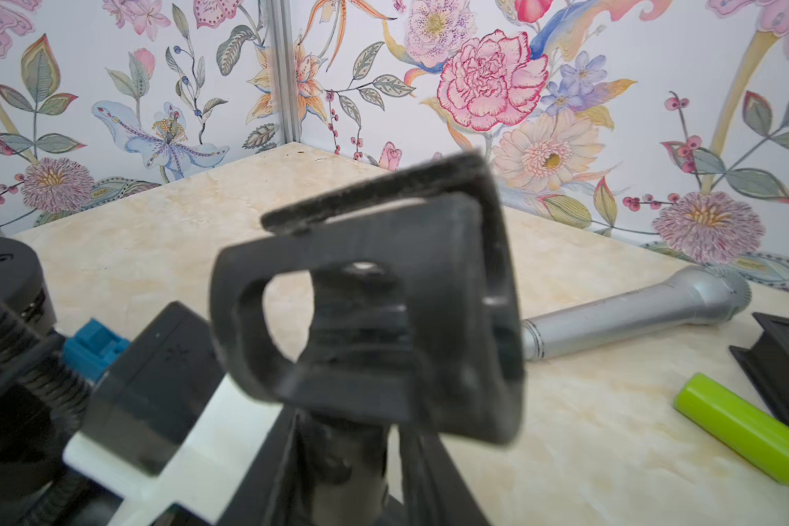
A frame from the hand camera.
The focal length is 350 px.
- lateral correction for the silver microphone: right
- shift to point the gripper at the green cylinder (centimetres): right 25.7 and down 12.4
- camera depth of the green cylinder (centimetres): 22.9
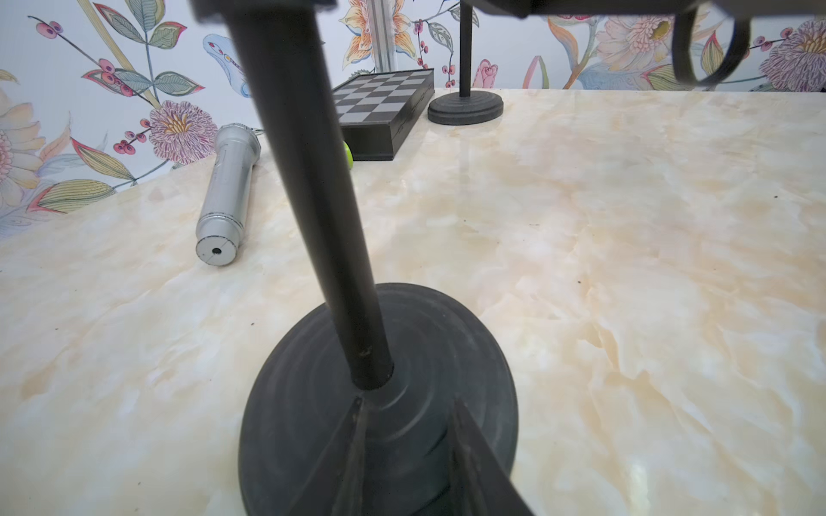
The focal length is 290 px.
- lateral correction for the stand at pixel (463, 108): right
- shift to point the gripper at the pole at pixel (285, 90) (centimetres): left 2.2 and up 8.9
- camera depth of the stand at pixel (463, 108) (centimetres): 41.0
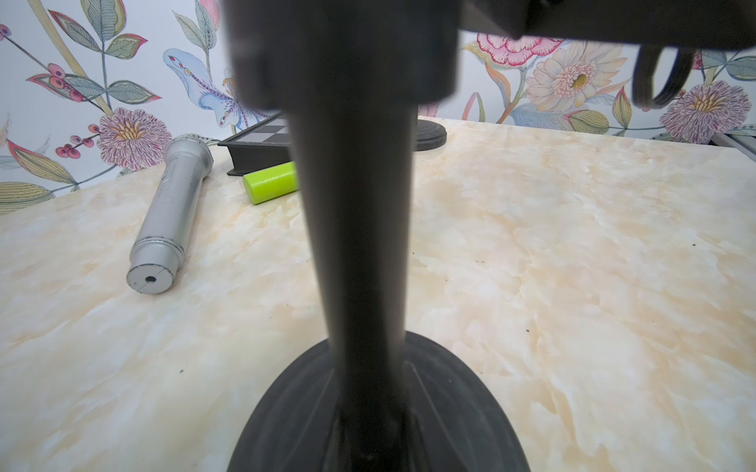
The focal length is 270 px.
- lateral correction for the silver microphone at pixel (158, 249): left
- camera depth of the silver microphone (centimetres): 18.7
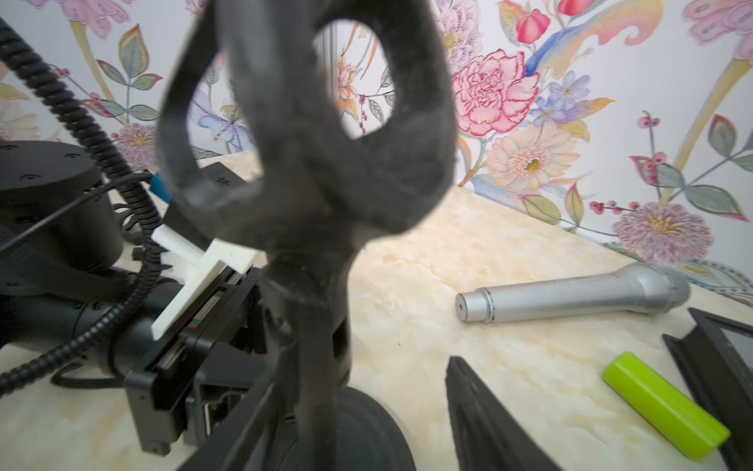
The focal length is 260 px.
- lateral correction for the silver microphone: right
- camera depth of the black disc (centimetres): 16.2
